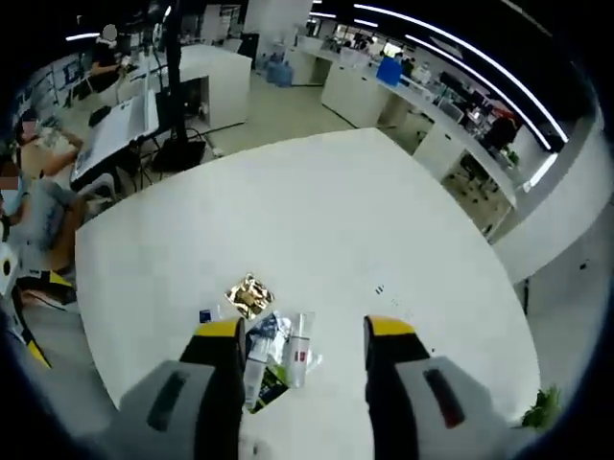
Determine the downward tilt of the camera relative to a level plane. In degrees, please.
~55°
